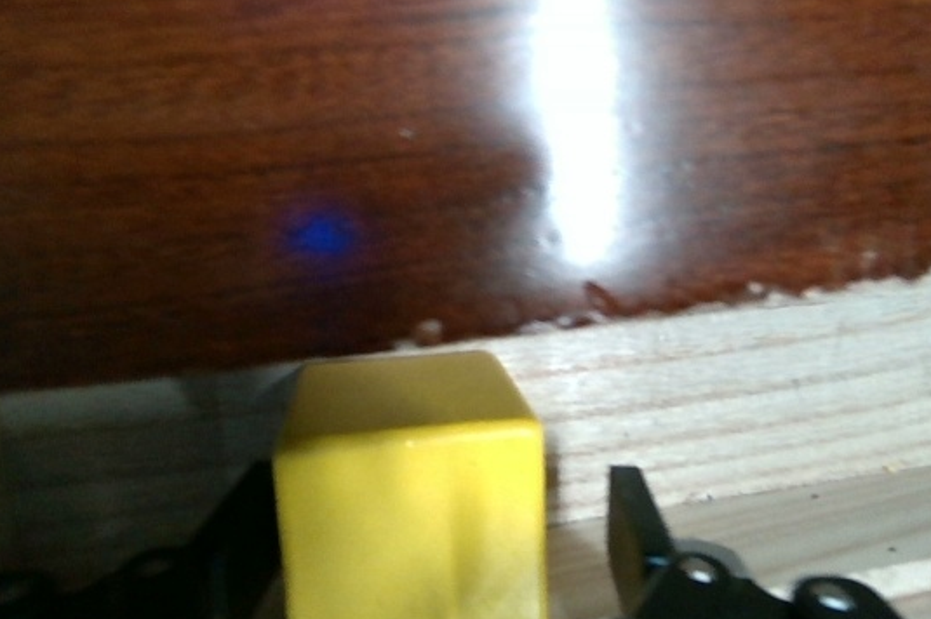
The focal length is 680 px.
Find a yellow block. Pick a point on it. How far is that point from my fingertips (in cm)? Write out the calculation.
Where the fingertips would meet: pixel (452, 492), depth: about 16.4 cm
Yellow block: pixel (413, 522), depth: about 10.9 cm
Ahead = object depth - fingertip depth = 10.9 - 16.4 = -5.5 cm
Right of the fingertips: about -0.3 cm
Down from the fingertips: about -1.5 cm
Straight-line distance = sqrt(ahead^2 + right^2 + down^2) = sqrt((-5.5)^2 + (-0.3)^2 + (-1.5)^2) = 5.7 cm
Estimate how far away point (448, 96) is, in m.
0.079
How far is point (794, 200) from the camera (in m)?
0.088
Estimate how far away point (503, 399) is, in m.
0.123
